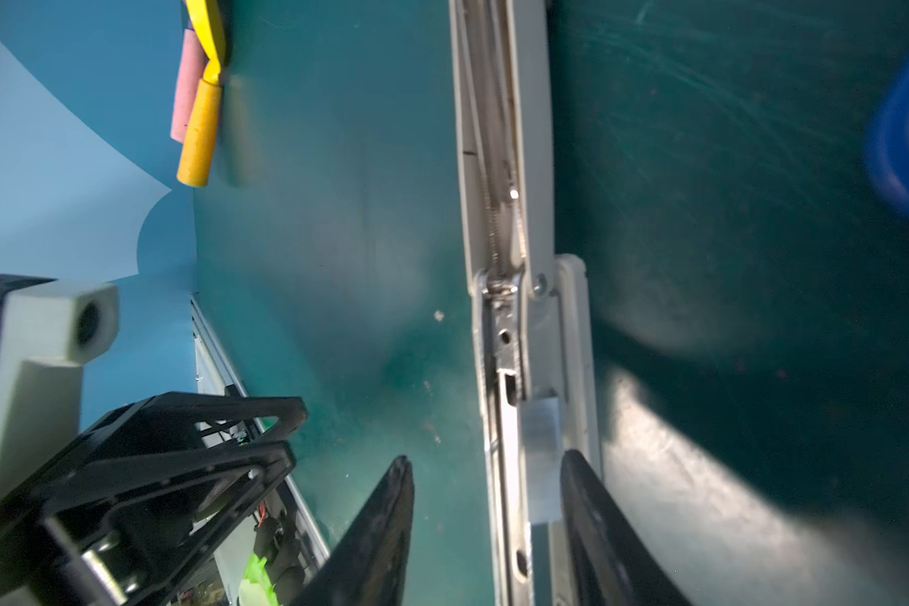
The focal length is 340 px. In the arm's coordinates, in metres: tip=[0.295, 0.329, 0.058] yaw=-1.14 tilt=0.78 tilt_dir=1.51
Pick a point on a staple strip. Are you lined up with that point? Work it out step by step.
Staple strip: pixel (539, 445)
Going straight down, the gripper lands at: (516, 439)
Error right in the image ≈ 0.011 m
Error up in the image ≈ 0.005 m
Image right, in the arm's axes = (cos(yaw), sin(yaw)) = (cos(-1.14), sin(-1.14)) = (0.418, -0.909)
Image up, in the arm's axes = (-sin(yaw), cos(yaw)) = (0.909, 0.418)
Move = error right · image right + error up · image up = 0.011 · (0.418, -0.909) + 0.005 · (0.909, 0.418) = (0.009, -0.008) m
Target = tip + move = (0.295, 0.329) + (0.009, -0.008) = (0.304, 0.321) m
Distance to move = √(0.009² + (-0.008)²) = 0.012 m
Lined up (within 0.02 m)? 0.012 < 0.02, so yes
